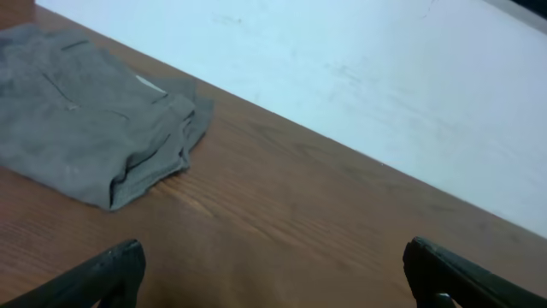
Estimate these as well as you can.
[request] If I wanted my jaws lined up with the grey cloth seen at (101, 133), how far would I slide sideways?
[A] left 0.198 m
[B] right 0.198 m
[reply] A
[request] What's the along-axis gap between the gripper tips and the grey cloth?
[A] 0.222 m
[B] 0.142 m
[reply] A
